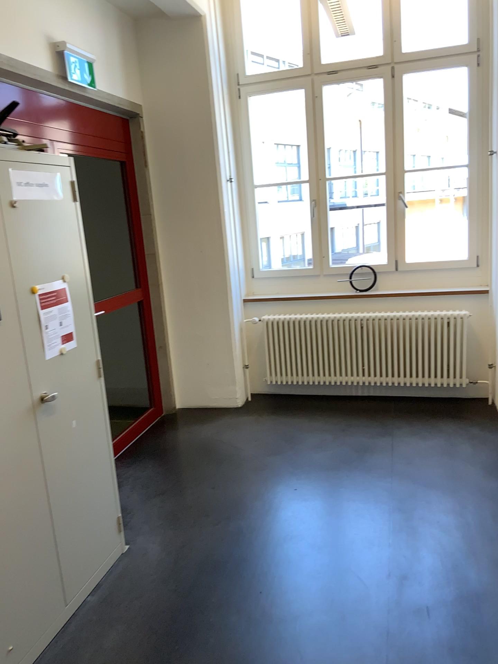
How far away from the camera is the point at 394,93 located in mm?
4293

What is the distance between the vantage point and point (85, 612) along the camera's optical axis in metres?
2.33

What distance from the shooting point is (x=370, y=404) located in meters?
4.49

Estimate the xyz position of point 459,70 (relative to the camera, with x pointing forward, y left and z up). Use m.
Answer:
(4.14, -1.58, 1.91)

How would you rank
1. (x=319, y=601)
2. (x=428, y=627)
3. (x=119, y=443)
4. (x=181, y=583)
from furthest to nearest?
(x=119, y=443)
(x=181, y=583)
(x=319, y=601)
(x=428, y=627)

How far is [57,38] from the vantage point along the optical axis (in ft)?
10.4

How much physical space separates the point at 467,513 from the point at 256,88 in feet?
11.6

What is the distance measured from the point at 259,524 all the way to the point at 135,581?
2.29 ft

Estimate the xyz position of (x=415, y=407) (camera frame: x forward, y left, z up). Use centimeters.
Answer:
(436, -132, -65)

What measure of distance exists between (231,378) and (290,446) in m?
1.02

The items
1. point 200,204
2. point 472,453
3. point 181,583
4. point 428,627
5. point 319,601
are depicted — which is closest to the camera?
point 428,627

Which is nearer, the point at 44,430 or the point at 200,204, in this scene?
the point at 44,430

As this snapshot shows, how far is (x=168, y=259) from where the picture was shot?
4539mm

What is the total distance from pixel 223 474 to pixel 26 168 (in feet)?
7.08

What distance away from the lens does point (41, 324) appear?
2.15 m

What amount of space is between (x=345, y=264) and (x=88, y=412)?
2.95 metres

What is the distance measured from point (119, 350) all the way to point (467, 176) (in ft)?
10.3

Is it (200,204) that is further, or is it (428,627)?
(200,204)

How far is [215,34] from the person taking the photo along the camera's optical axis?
4199mm

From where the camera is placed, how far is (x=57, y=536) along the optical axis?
7.31 feet

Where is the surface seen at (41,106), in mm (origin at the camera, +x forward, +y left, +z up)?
(3080, 1150, 1217)

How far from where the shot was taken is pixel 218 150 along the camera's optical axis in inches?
168

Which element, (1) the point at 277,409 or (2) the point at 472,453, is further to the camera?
(1) the point at 277,409
